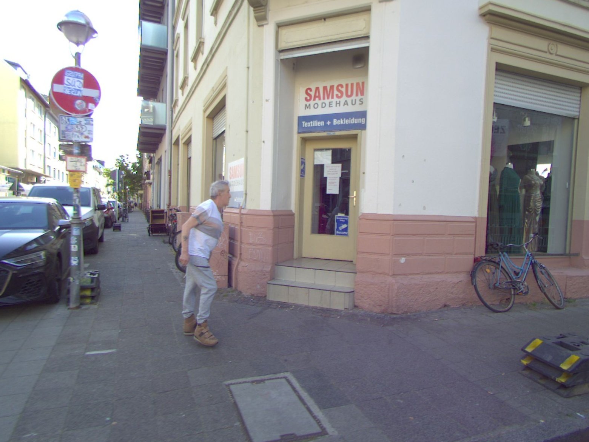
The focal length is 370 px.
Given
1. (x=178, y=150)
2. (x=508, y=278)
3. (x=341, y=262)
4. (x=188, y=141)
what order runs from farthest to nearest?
(x=178, y=150), (x=188, y=141), (x=341, y=262), (x=508, y=278)

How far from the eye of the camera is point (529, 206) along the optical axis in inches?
306

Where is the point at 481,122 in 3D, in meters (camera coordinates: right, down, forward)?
(2.73, -1.38, 5.63)

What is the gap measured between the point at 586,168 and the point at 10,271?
8.70 m

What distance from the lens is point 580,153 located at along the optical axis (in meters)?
6.57

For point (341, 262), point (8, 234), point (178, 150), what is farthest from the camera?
point (178, 150)

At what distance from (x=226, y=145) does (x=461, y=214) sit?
4.06 m

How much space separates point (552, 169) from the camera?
7.06 m

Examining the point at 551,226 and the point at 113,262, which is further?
the point at 113,262

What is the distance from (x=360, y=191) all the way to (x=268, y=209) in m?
1.39

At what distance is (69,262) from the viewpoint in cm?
473

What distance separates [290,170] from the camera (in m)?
6.35

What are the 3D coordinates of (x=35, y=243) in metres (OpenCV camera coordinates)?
(-3.30, 0.28, 4.54)

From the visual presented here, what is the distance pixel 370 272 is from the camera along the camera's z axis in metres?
4.95

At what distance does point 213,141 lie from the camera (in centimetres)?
940

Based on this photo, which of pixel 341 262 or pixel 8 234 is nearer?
pixel 8 234

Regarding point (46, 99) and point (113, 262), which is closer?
point (46, 99)

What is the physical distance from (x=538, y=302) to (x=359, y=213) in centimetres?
297

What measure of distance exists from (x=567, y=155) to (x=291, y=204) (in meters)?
4.85

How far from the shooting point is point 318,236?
6.47 m

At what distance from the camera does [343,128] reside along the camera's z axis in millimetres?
5987

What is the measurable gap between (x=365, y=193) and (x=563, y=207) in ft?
13.4

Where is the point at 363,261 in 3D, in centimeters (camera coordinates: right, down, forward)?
(90, 52, 500)
